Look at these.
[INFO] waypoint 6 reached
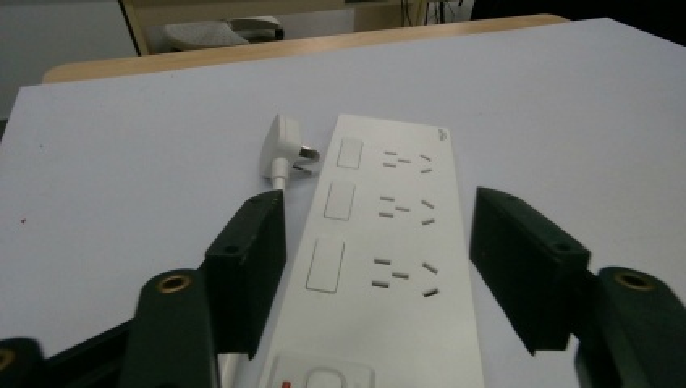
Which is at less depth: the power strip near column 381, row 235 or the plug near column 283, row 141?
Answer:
the power strip
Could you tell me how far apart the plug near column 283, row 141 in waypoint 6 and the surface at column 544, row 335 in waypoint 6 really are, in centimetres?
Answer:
18.2 centimeters
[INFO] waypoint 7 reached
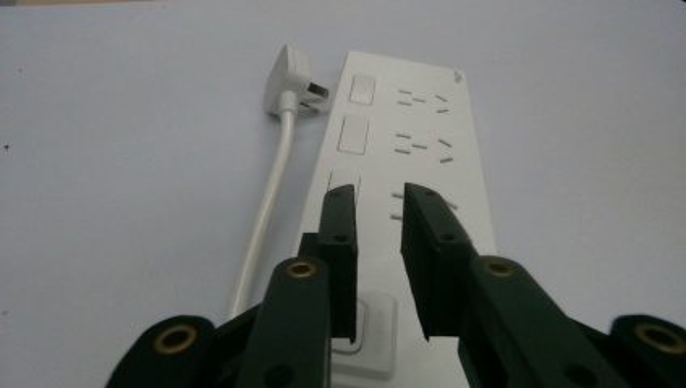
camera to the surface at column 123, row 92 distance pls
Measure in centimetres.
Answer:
22.8 centimeters
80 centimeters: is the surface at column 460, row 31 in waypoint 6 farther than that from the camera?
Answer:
no
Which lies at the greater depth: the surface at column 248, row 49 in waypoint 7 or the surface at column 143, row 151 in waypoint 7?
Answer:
the surface at column 248, row 49 in waypoint 7
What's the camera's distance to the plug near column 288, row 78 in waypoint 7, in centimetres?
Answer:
20.7 centimeters
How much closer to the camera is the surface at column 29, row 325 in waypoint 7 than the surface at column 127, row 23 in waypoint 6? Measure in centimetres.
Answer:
107.4 centimeters
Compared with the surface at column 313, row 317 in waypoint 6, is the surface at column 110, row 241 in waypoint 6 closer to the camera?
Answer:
no
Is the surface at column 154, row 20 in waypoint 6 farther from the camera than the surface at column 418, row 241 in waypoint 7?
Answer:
yes
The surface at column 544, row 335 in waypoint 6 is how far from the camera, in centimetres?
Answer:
7.4 centimeters
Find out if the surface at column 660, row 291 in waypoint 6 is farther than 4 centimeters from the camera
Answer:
yes
